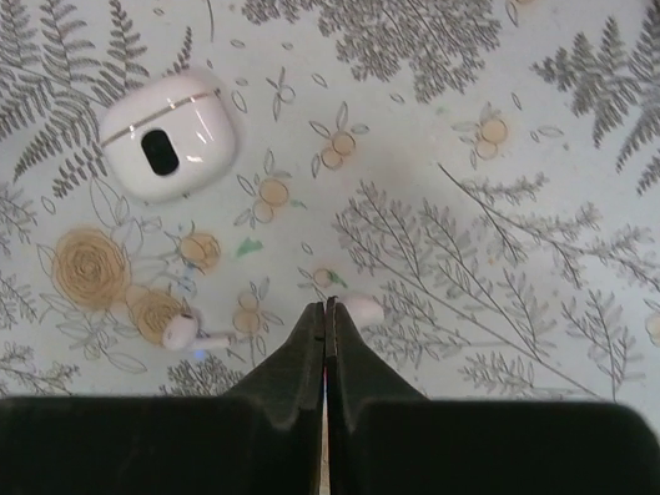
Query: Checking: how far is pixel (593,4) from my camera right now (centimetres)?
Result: About 18.4 cm
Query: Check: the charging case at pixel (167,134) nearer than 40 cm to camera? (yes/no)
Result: Yes
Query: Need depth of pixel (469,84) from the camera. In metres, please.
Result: About 0.195 m
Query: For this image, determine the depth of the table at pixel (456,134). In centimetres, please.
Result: About 19.9 cm
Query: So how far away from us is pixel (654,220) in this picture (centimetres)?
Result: About 19.4 cm
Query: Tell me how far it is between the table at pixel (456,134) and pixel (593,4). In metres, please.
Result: About 0.069 m
